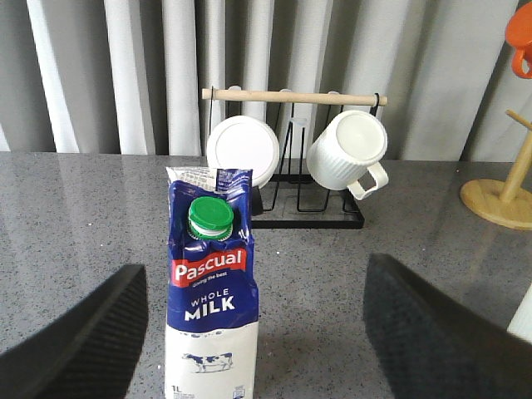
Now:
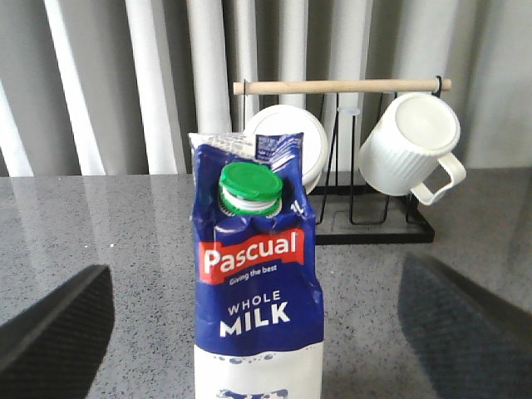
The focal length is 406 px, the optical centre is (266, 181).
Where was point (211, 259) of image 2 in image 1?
[180, 271]
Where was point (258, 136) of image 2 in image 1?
[218, 170]
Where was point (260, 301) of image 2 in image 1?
[214, 296]
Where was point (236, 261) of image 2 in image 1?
[198, 271]
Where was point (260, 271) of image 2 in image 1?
[215, 276]
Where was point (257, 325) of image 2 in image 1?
[211, 312]
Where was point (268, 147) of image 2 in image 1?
[225, 179]
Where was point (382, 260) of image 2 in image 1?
[319, 243]
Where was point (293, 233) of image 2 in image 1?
[239, 251]
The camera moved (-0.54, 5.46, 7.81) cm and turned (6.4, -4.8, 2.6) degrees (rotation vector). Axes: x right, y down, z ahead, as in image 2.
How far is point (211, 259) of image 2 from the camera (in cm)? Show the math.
In image 1: (180, 271)
Lens distortion: small
With the camera's turn undone = (180, 271) rotated by (-6.4, 4.8, -2.6) degrees = (218, 322)
Shift in y = 322 − 259 = 63 px
Pixels from centre = 322 − 181 = 141 px
Depth = (focal length × move down − pixels from centre × move ahead) ÷ shift = (406 × 5.46 − 141 × 7.81) ÷ 63 = (2216.76 − 1101.21) ÷ 63 = 1115.55 ÷ 63 = 17.7 cm
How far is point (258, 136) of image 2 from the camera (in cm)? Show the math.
In image 1: (218, 170)
Lens distortion: small
With the camera's turn undone = (218, 170) rotated by (-6.4, 4.8, -2.6) degrees = (253, 217)
Shift in y = 217 − 136 = 81 px
Pixels from centre = 217 − 181 = 36 px
Depth = (focal length × move down − pixels from centre × move ahead) ÷ shift = (406 × 5.46 − 36 × 7.81) ÷ 81 = (2216.76 − 281.16) ÷ 81 = 1935.6 ÷ 81 = 23.9 cm
